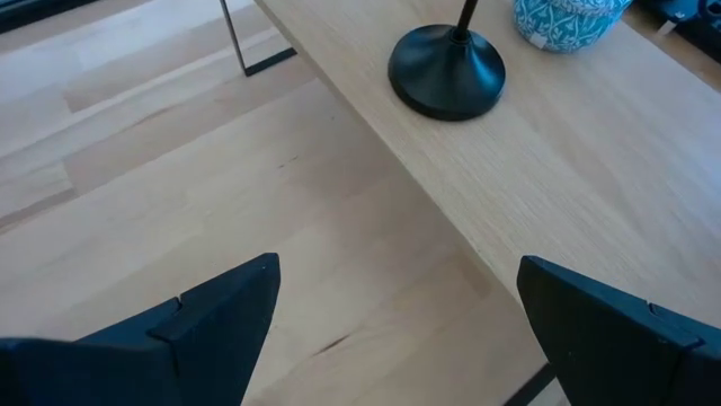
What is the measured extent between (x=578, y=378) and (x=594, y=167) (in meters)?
0.15

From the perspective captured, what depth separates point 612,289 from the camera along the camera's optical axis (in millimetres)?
82

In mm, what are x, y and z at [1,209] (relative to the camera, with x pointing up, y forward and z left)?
(-2, 321, 321)

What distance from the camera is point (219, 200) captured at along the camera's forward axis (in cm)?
33.7

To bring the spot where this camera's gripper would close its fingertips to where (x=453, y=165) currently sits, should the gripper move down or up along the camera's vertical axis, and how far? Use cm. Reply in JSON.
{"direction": "up", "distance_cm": 4.1}

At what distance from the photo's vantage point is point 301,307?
303 mm

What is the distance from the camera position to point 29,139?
0.35 meters

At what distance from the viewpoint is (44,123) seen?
358 mm

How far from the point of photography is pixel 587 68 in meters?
0.23

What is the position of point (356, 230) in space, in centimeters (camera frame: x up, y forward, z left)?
(-2.2, 33.2, 0.7)

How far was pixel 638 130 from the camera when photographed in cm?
21.0

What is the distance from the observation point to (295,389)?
27.8cm

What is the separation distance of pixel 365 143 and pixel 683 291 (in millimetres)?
269

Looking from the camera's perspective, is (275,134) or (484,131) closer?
(484,131)

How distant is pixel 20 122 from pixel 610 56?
0.51 metres

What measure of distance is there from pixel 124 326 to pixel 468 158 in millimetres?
172

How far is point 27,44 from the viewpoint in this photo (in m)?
0.39

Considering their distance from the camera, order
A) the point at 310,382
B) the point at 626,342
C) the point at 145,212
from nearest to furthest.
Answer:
the point at 626,342 < the point at 310,382 < the point at 145,212

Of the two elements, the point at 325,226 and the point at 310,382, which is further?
the point at 325,226

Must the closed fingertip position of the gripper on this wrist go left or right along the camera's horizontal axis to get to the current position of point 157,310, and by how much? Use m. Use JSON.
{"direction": "left", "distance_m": 0.049}

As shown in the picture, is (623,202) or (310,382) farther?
(310,382)

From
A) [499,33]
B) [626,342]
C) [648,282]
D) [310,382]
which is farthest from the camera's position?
[310,382]

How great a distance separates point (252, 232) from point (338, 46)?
18.0cm

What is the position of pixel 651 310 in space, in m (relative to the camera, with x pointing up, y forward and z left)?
(-0.020, 0.071, -0.056)

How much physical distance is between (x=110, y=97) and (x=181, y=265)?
0.20 meters

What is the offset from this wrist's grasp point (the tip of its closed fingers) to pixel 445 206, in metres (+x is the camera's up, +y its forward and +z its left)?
(0.019, 0.074, -0.031)

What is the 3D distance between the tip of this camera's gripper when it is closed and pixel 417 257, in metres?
0.22
